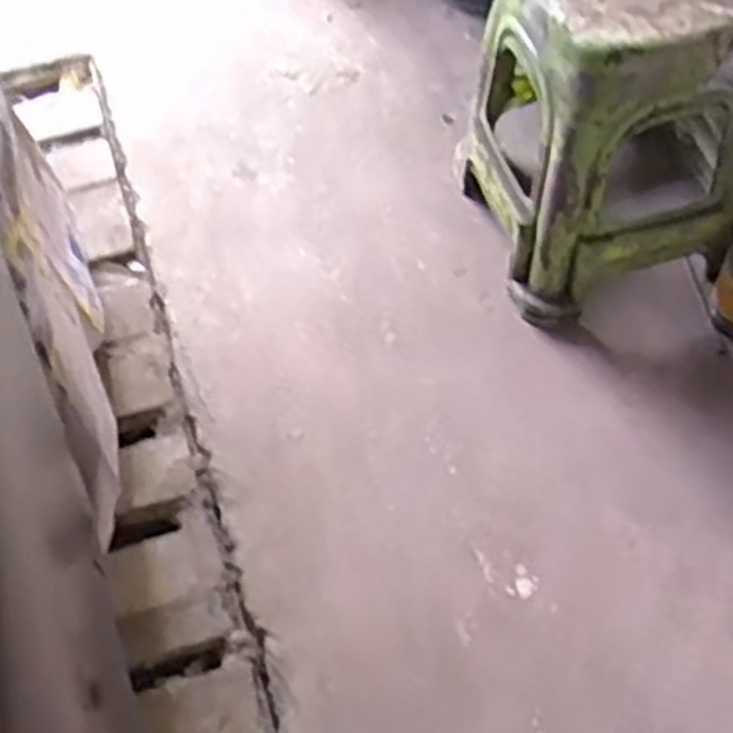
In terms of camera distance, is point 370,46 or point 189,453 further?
point 370,46

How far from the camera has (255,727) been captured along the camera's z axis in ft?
4.55

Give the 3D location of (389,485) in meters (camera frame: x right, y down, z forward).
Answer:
(0.034, 0.176, 1.455)

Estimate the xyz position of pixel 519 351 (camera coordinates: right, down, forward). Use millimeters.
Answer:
(256, -25, 1610)

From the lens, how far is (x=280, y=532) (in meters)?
1.42

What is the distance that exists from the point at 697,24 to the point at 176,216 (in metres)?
0.97

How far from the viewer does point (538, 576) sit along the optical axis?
137.7 cm

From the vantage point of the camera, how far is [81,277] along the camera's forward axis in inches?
60.24

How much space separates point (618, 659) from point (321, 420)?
0.56 m

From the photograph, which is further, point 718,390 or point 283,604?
point 718,390

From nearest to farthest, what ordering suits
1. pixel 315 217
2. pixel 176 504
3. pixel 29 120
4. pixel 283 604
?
pixel 283 604 < pixel 176 504 < pixel 315 217 < pixel 29 120

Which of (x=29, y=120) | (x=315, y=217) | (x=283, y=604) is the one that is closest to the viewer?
(x=283, y=604)

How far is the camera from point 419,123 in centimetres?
190.8

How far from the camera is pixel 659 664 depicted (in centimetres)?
131.9

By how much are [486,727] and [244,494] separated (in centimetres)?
47.4

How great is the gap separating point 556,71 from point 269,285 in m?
0.63

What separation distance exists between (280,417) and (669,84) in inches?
29.63

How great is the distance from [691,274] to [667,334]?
0.12 metres

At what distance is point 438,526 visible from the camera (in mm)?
1419

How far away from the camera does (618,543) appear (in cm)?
140.4

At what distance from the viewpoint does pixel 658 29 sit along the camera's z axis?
1212 millimetres

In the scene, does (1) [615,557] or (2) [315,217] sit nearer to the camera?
(1) [615,557]

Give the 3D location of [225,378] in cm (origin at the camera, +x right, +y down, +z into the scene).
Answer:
(-22.6, 1.8, 159.1)
